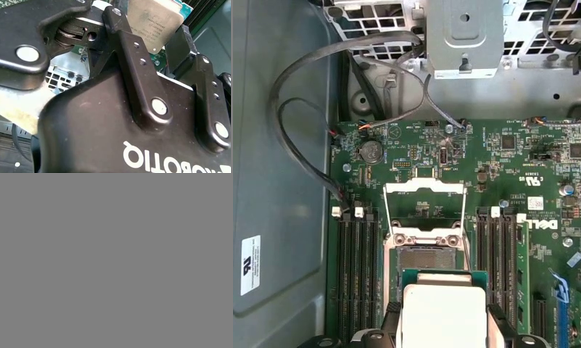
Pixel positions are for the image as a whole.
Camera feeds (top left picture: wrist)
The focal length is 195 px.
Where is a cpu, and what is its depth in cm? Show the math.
Location: (158, 9)
Edges: (128, 2), (174, 32)
Size in the image = sqrt((174 - 128)**2 + (32 - 2)**2) = 55 px
True size ~ 3.8 cm
Depth = focal length * true size / size in the image = 195 * 3.8 / 55 = 13.5 cm
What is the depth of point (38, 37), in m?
0.066
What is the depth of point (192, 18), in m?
0.250
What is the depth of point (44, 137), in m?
0.052
